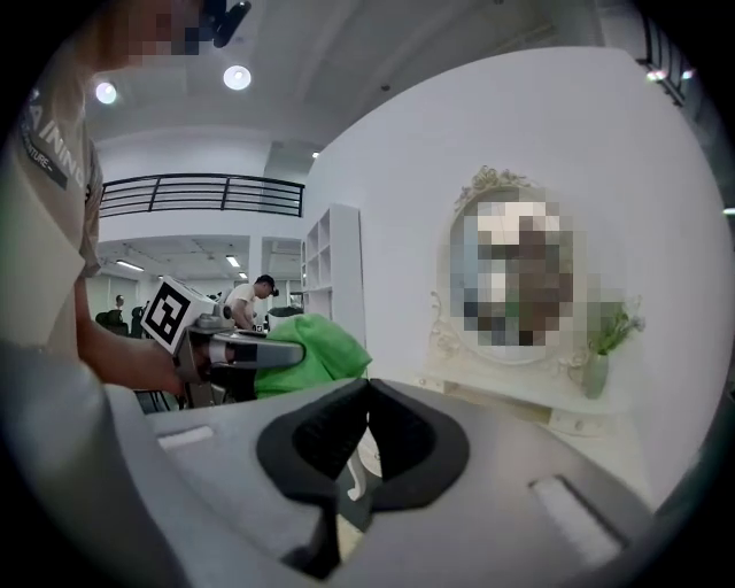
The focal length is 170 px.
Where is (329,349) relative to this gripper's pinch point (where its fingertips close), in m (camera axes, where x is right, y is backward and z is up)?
(-0.042, -0.096, -0.017)

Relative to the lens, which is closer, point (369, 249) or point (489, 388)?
point (489, 388)

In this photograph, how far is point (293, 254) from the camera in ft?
14.16

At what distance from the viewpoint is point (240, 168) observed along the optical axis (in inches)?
102.88

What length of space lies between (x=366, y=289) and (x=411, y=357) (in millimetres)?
615

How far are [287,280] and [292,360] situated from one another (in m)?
5.59

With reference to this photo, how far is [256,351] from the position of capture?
0.534ft

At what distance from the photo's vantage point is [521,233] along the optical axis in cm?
48.5

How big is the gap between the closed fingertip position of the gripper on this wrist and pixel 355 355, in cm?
10.1

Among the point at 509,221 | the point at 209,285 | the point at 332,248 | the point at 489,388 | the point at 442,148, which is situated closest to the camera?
the point at 489,388

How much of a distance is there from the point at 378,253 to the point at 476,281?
706mm

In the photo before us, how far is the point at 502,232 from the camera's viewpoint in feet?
1.79

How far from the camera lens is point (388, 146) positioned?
3.413ft

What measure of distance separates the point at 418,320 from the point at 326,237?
3.474 feet

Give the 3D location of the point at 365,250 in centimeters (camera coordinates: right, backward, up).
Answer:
(-2.6, -132.9, 32.9)

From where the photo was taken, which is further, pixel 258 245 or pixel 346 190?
pixel 258 245

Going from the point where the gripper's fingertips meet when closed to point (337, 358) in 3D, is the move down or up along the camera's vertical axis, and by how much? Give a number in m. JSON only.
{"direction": "down", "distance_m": 0.027}

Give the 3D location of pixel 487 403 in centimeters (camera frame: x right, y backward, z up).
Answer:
(43.4, -49.6, -40.7)

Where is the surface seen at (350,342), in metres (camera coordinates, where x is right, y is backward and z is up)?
(-0.023, -0.212, -0.063)

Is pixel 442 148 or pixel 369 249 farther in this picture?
pixel 369 249

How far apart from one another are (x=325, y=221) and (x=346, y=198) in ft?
1.26

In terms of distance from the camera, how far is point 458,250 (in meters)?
0.69

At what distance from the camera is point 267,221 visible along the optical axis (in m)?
2.82

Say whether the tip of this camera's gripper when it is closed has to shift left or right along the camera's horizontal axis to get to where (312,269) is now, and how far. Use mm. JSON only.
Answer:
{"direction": "left", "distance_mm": 596}

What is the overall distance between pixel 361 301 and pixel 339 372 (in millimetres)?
1167

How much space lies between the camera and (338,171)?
178.7 centimetres

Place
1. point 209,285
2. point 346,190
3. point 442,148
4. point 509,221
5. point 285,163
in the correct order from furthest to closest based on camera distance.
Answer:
point 209,285, point 285,163, point 346,190, point 442,148, point 509,221
